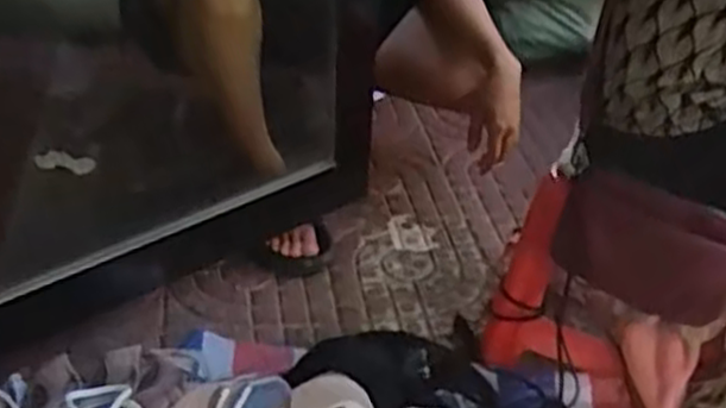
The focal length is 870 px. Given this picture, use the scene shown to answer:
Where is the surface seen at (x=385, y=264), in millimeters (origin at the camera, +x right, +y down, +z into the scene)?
(35, 97, 1408)

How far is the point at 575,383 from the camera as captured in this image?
110.5cm

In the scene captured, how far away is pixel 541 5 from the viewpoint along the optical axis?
6.998 feet

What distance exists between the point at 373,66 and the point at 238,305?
0.596 m

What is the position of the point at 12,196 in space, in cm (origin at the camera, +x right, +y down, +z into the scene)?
(-67.2, -1.4, 163.7)

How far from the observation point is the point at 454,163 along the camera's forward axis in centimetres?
174.9

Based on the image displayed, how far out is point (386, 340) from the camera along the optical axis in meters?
1.164

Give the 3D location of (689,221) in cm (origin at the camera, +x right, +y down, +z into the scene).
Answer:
(34.6, 1.9, 94.9)

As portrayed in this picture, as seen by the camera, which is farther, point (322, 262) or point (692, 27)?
point (322, 262)

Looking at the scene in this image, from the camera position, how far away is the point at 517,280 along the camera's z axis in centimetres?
118.2

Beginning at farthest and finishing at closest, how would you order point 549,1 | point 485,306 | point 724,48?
point 549,1
point 485,306
point 724,48

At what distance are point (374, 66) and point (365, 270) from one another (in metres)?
0.451

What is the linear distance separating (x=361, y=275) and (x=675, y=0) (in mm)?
664

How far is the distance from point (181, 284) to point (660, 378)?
2.207 feet

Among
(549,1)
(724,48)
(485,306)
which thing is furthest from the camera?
(549,1)

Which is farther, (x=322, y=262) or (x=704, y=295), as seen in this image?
(x=322, y=262)

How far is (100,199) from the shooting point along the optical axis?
158.6 centimetres

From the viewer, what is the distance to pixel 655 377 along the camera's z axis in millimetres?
1053

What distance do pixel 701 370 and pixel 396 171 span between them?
71.9cm

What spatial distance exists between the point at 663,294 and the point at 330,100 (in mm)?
906

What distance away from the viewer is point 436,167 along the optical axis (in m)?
1.731

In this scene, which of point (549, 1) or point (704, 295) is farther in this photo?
point (549, 1)

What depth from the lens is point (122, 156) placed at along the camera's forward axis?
159.8cm
